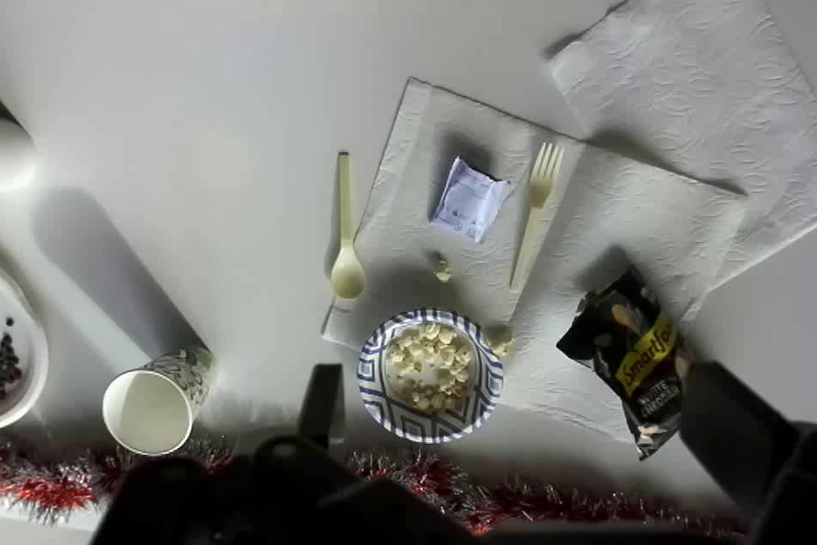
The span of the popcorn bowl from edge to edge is 145 mm.
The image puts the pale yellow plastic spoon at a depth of 657 mm.
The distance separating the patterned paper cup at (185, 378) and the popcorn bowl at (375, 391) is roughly 191 mm.
